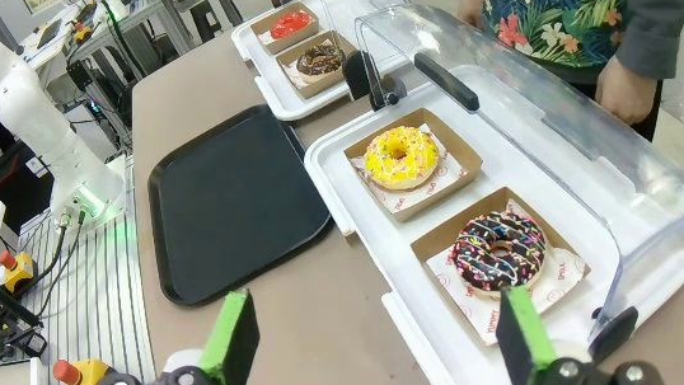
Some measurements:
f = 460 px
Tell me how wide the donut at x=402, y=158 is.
The donut at x=402, y=158: about 9.3 cm.

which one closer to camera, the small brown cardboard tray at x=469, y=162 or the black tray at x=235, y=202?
The small brown cardboard tray is closest.

